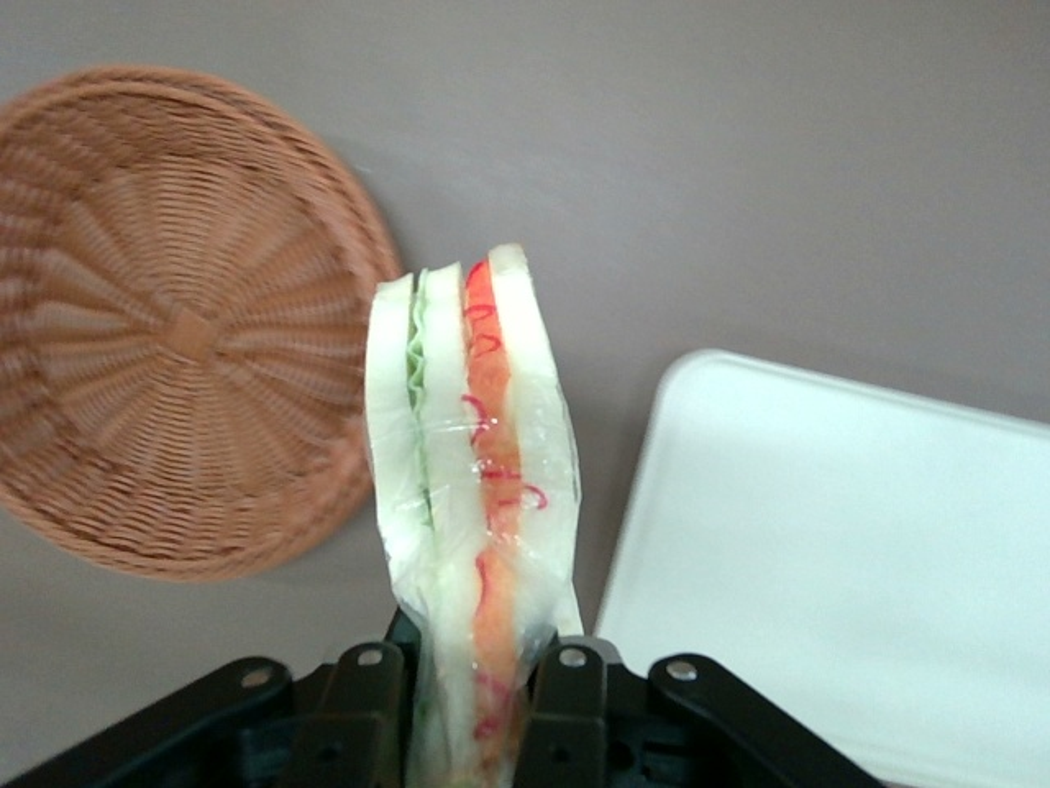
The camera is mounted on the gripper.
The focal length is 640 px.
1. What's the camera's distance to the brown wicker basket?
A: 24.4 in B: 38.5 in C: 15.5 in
C
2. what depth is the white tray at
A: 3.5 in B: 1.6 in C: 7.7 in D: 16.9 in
D
